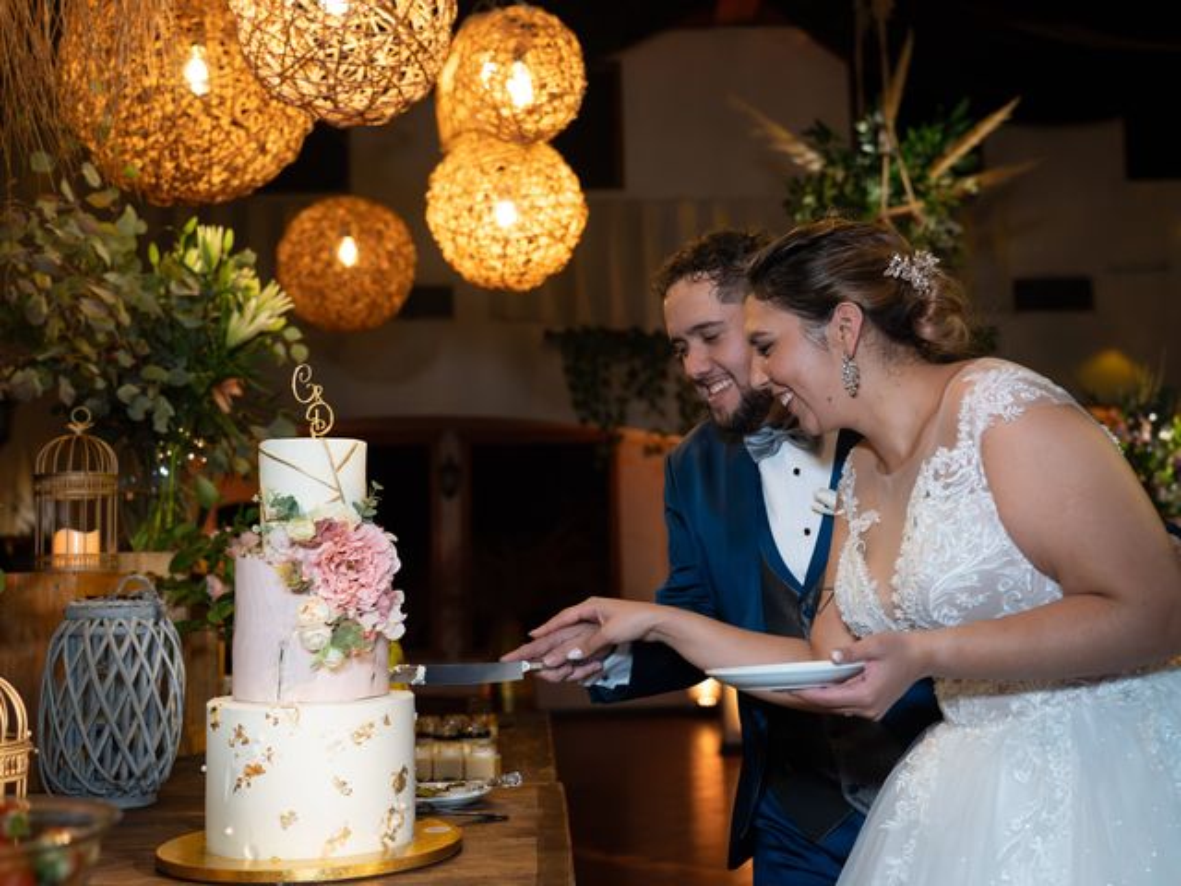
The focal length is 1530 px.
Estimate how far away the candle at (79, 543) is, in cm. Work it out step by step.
Edge pixels: (52, 542), (100, 544)
Physical span ≈ 10.0 cm
Apparent span = √((100 - 52)² + (544 - 542)²) = 48 px
Depth = focal length × physical span / apparent span = 1530 × 10.0 / 48 = 318.8 cm
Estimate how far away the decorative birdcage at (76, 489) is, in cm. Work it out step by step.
Edge pixels: (76, 408), (75, 570)
Physical span ≈ 34.7 cm
Apparent span = √((76 - 75)² + (570 - 408)²) = 162 px
Depth = focal length × physical span / apparent span = 1530 × 34.7 / 162 = 327.7 cm
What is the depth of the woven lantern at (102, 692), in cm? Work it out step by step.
Edge pixels: (143, 575), (120, 808)
Physical span ≈ 40.0 cm
Apparent span = √((143 - 120)² + (808 - 575)²) = 234 px
Depth = focal length × physical span / apparent span = 1530 × 40.0 / 234 = 261.5 cm
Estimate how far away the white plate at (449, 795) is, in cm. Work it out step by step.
Edge pixels: (415, 794), (492, 790)
Physical span ≈ 12.9 cm
Apparent span = √((492 - 415)² + (794 - 790)²) = 77 px
Depth = focal length × physical span / apparent span = 1530 × 12.9 / 77 = 256.3 cm
